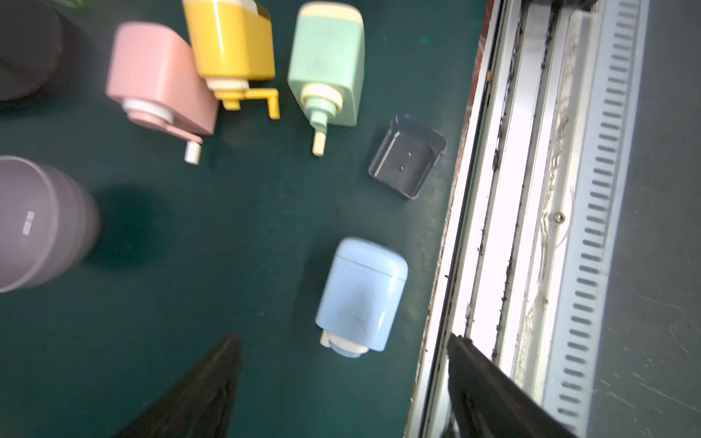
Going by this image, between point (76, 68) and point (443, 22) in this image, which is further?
point (76, 68)

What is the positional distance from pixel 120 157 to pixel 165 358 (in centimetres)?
21.5

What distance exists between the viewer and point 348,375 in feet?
0.783

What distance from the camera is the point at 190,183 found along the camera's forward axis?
0.270m

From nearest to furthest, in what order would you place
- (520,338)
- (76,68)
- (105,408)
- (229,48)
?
(229,48), (520,338), (105,408), (76,68)

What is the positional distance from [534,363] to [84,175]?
507 mm

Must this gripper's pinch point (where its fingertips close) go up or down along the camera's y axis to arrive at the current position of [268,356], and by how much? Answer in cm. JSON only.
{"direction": "down", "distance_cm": 8.5}

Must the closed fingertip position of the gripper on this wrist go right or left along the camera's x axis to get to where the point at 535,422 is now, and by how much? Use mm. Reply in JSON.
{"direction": "right", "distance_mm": 39}

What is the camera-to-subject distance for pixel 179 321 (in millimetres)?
257

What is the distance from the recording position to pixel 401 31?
0.266 m

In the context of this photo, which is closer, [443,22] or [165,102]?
[165,102]

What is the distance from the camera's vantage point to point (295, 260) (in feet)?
0.830

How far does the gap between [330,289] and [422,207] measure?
12.7cm

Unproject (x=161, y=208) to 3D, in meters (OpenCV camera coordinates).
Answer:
(-0.205, -0.004, 0.270)

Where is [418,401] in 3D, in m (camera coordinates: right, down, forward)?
(0.068, 0.169, 0.234)

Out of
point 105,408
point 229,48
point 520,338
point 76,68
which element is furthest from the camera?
point 76,68

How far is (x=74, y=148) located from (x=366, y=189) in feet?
1.127

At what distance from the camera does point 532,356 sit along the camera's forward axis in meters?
0.226

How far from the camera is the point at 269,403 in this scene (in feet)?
0.797

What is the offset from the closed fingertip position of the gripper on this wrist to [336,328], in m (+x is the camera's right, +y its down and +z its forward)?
(-0.008, 0.026, 0.077)

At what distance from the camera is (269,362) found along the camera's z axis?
0.246 meters

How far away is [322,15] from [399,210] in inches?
6.60

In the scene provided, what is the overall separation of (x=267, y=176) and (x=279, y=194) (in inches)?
0.90

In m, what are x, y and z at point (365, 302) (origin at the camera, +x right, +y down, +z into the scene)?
(0.012, 0.058, 0.168)

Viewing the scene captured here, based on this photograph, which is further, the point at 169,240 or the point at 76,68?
the point at 76,68

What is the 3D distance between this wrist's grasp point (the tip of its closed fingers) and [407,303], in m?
0.160

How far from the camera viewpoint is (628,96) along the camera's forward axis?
0.781ft
